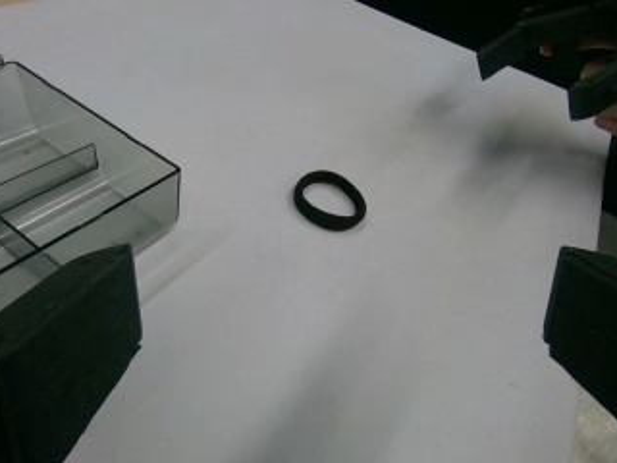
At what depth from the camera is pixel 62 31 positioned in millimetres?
354

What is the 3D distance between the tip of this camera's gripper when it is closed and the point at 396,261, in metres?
0.14

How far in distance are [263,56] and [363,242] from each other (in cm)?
23.9

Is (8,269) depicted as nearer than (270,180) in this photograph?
Yes

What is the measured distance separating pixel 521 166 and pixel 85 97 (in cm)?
34.9

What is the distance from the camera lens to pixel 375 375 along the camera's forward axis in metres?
0.19

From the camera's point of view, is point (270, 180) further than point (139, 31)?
No

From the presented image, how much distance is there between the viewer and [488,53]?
0.33 m

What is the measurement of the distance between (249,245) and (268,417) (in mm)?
93

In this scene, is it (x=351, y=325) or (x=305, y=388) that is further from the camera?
(x=351, y=325)

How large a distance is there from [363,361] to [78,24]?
0.38 metres

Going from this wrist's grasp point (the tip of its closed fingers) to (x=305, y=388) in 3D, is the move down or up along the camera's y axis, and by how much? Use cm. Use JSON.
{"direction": "down", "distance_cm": 6.1}

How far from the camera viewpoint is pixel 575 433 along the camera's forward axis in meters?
0.20

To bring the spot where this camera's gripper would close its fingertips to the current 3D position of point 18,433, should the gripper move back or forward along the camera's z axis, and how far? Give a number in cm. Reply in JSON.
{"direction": "back", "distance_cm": 5.9}

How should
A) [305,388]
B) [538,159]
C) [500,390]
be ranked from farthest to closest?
[538,159]
[500,390]
[305,388]

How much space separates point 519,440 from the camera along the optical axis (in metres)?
0.19

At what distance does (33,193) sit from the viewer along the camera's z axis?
20.8 centimetres

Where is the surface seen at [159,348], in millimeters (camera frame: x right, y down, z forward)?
(-65, 51, 180)

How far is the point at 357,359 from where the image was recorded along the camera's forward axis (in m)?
0.20

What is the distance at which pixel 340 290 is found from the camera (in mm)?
224

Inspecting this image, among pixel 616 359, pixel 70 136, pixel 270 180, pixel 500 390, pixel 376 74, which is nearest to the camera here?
pixel 616 359

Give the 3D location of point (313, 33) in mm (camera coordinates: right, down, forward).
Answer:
(5, -220, 465)

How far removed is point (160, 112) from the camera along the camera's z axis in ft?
0.99

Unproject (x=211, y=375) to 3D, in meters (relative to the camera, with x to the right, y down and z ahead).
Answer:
(-0.041, 0.061, 0.177)

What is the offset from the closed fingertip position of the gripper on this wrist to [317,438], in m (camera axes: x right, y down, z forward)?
(-0.005, 0.076, 0.055)

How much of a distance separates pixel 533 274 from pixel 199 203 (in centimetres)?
21.2

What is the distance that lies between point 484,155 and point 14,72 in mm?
337
